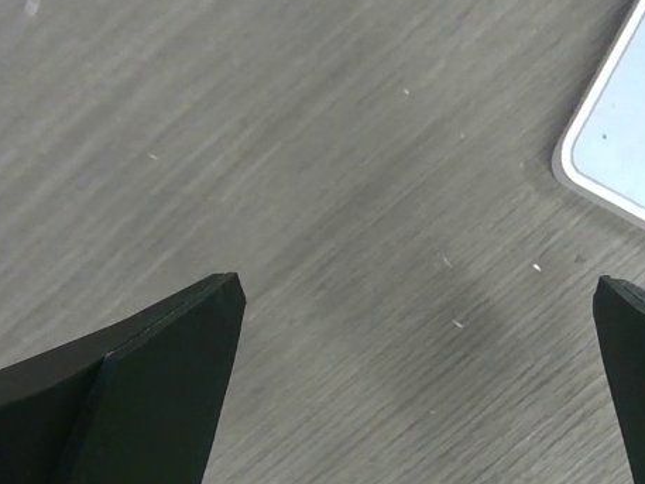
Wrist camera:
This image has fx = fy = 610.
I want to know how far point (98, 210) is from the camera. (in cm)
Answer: I'd say 24.4 cm.
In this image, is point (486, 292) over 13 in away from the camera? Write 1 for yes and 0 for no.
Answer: 0
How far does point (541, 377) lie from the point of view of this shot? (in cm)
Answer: It's roughly 20.9 cm from the lens.
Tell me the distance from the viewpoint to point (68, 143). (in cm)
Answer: 24.6 cm from the camera.
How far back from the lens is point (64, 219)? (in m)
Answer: Around 0.247 m.
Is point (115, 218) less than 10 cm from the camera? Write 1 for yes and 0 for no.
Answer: 0
